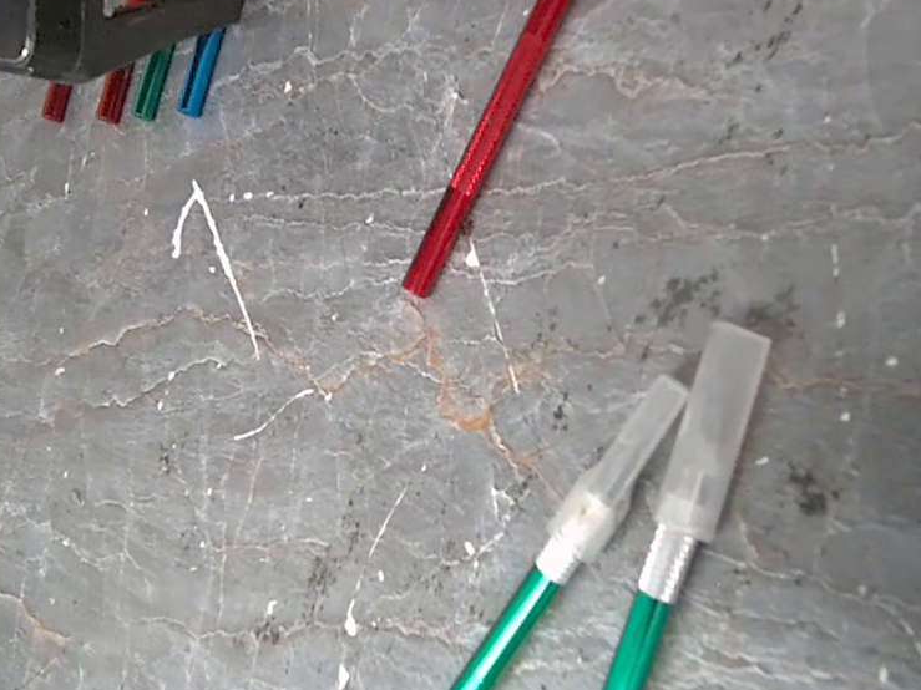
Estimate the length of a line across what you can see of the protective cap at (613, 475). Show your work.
Real span ~ 4.7 cm
Opposite edges: (550, 579), (672, 379)
Span in the image = sqrt((672 - 550)**2 + (579 - 379)**2) = 234 px
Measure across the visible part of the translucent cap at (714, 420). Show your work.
Real span ~ 3.9 cm
Opposite edges: (681, 530), (742, 329)
Span in the image = sqrt((742 - 681)**2 + (530 - 329)**2) = 210 px
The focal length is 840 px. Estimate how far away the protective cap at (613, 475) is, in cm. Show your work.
Depth = focal length * real span / span in the image = 840 * 4.7 / 234 = 16.9 cm
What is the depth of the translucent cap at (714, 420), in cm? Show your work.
Depth = focal length * real span / span in the image = 840 * 3.9 / 210 = 15.6 cm
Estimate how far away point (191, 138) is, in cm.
28.7
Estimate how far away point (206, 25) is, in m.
0.269
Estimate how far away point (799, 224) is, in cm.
17.2
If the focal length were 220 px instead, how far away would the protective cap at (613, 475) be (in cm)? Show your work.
Depth = focal length * real span / span in the image = 220 * 4.7 / 234 = 4.4 cm
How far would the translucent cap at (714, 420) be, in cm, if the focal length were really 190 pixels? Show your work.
Depth = focal length * real span / span in the image = 190 * 3.9 / 210 = 3.5 cm
